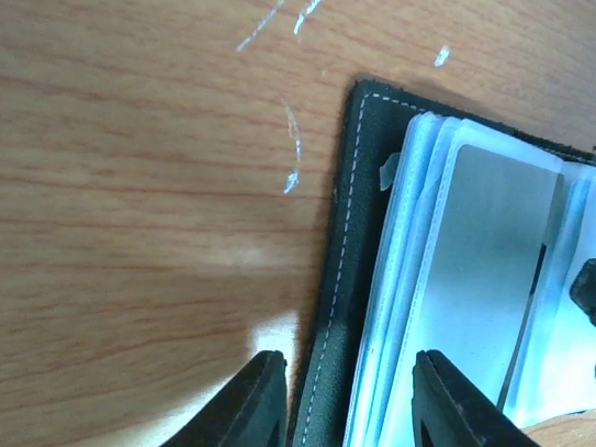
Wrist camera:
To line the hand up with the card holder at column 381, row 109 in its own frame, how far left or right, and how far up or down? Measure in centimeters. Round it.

1 centimetre right / 5 centimetres up

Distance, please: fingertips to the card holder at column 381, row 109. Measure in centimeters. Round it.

approximately 6 centimetres

